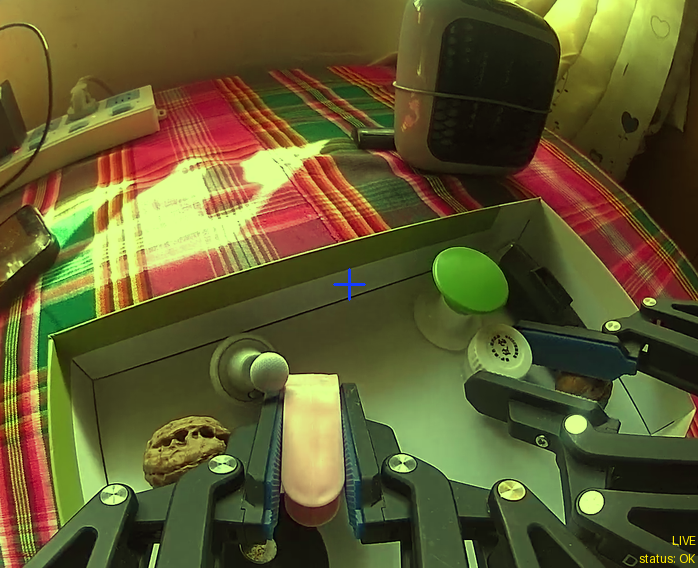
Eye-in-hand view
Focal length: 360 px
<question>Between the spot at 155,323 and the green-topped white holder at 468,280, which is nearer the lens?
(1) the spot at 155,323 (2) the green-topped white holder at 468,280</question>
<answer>(1)</answer>
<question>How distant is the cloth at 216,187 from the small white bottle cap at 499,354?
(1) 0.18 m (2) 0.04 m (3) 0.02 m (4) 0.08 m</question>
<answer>(1)</answer>
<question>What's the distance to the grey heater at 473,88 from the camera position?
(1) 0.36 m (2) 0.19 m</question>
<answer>(2)</answer>
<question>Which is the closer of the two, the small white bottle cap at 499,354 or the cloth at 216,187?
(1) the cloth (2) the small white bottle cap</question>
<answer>(2)</answer>
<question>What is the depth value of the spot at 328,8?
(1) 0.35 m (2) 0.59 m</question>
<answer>(1)</answer>
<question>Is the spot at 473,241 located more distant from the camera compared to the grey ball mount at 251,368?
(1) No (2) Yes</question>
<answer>(2)</answer>
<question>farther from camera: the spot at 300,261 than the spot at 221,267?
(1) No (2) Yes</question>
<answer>(1)</answer>
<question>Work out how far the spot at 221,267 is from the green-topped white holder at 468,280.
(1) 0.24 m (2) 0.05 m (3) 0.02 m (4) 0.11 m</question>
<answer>(4)</answer>
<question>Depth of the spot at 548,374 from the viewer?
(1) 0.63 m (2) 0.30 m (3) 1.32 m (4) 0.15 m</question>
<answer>(4)</answer>
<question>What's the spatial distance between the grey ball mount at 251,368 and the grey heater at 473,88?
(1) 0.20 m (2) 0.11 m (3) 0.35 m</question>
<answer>(1)</answer>
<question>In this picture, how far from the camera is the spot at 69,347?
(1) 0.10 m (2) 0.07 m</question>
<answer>(1)</answer>
